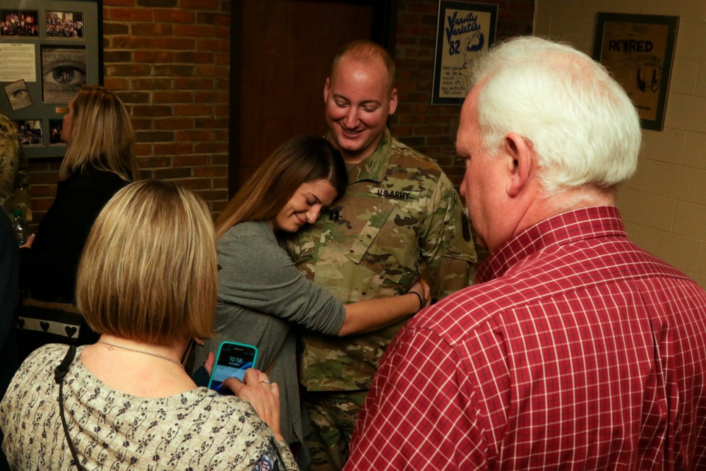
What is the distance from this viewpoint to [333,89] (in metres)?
2.46

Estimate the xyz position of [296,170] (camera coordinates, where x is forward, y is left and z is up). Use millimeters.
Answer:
(2250, 181, 209)

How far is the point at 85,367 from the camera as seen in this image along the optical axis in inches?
53.0

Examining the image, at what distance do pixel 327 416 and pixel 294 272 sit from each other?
2.09 feet

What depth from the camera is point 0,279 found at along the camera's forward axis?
2039mm

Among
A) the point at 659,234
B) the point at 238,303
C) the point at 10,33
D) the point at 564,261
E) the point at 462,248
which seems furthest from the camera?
the point at 659,234

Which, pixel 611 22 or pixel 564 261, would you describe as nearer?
pixel 564 261

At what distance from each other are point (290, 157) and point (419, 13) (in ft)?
9.91

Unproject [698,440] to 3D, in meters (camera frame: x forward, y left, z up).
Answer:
(1.23, -0.61, -0.36)

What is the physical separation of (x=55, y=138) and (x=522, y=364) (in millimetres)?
3535

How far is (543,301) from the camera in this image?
1.05 meters

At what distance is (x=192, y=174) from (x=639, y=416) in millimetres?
3535

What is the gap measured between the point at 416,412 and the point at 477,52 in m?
4.58

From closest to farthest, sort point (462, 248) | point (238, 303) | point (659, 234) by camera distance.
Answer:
point (238, 303)
point (462, 248)
point (659, 234)

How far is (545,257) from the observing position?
1132 mm

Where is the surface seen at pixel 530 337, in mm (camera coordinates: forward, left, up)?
(1024, -260, -150)

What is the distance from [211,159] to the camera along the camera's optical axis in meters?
4.32

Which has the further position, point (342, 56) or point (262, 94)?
point (262, 94)

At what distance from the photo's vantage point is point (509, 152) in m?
1.18

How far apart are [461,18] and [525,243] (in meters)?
4.24

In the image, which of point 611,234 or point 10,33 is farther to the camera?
point 10,33

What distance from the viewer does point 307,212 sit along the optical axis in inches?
91.0

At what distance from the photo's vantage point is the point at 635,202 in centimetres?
461
